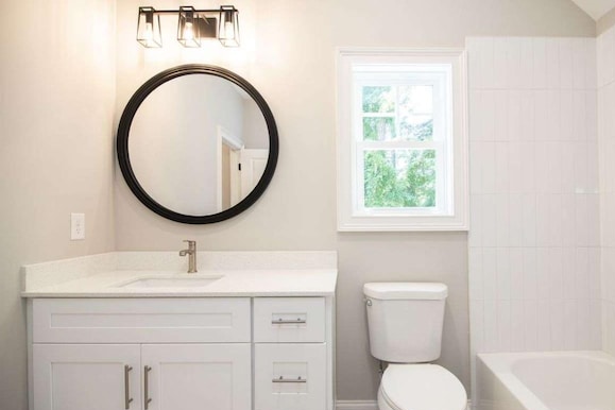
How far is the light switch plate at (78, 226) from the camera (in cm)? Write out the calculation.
Endpoints: (77, 212), (77, 240)
Real size ≈ 12.5 cm
Apparent size = 240 - 212 = 28 px
Focal length ≈ 340 px
Depth = focal length · real size / apparent size = 340 · 12.5 / 28 = 151.8 cm
